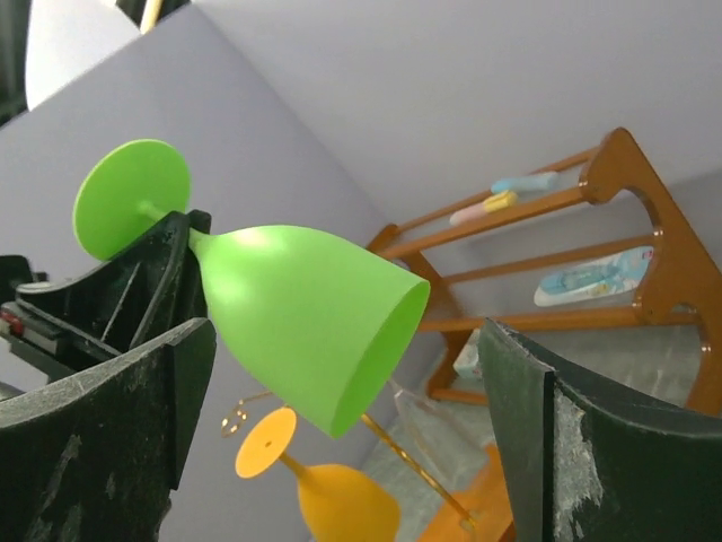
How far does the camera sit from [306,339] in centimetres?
18.4

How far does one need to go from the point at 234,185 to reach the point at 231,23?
1.064ft

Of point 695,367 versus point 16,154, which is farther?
point 16,154

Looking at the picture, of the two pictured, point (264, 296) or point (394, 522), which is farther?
point (394, 522)

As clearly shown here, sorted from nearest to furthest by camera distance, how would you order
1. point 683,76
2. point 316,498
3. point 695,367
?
point 316,498
point 683,76
point 695,367

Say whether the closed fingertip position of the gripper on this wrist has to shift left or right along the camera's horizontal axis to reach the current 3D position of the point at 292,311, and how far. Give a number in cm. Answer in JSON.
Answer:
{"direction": "left", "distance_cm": 2.2}

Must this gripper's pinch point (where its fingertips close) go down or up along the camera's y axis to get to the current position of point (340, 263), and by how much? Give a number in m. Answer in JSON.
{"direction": "up", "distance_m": 0.021}

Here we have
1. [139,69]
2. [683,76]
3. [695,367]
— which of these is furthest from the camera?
[139,69]

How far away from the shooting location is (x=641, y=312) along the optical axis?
495 millimetres

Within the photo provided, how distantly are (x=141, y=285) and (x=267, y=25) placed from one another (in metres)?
0.792

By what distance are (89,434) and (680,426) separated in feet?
0.297

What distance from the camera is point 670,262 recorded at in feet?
1.726

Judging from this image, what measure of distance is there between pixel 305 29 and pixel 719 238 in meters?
0.717

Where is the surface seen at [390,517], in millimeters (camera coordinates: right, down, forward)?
(31, 255, 506)

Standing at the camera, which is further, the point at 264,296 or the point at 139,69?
the point at 139,69

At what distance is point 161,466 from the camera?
0.112 meters

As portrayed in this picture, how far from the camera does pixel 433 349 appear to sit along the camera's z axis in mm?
1081

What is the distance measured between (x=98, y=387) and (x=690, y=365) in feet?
2.279

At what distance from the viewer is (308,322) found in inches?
7.30

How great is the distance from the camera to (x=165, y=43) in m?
0.939

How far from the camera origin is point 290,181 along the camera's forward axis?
3.289 feet

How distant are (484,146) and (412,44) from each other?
0.192 metres

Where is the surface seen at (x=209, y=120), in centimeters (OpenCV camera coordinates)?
(-29.5, -29.3, 95.0)

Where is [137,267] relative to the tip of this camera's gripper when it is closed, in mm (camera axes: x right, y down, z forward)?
(-113, -20, 107)

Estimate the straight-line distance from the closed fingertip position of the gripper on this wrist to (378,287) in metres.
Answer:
0.044

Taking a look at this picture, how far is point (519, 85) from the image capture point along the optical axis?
66.7cm

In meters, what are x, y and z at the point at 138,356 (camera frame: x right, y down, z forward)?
(-0.049, 0.019, 0.107)
